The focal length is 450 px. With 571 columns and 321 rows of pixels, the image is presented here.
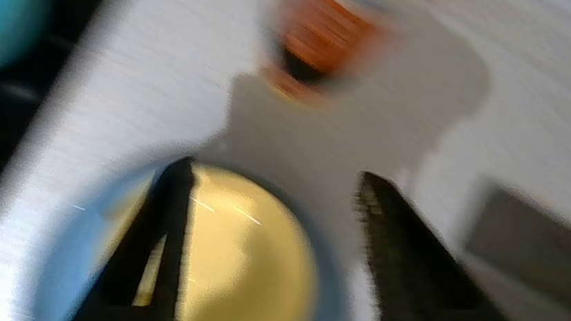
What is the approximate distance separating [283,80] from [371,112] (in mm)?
67

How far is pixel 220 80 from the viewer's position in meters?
0.32

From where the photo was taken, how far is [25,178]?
0.926ft

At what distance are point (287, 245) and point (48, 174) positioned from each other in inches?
6.54

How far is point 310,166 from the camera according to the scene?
323 mm

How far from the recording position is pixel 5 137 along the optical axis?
282mm

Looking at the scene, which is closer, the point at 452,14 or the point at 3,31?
the point at 3,31

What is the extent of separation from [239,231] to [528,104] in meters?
0.23

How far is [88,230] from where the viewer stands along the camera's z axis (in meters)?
0.27

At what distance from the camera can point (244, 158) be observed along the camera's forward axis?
31.3 cm

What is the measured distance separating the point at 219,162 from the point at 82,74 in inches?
4.33

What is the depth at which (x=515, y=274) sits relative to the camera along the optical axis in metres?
0.34

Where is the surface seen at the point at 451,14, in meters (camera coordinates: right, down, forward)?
(0.120, -0.106, 0.357)

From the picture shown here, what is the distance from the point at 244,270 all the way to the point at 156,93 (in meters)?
0.13

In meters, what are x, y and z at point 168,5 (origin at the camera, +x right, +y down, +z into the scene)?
(-0.082, -0.108, 0.318)

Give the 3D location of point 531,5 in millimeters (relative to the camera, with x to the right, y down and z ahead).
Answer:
(163, -102, 333)

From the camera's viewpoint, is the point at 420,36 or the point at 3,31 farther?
the point at 420,36

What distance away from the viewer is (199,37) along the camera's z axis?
32.0 centimetres

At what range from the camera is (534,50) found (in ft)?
1.19

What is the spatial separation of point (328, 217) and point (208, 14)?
16.5 cm
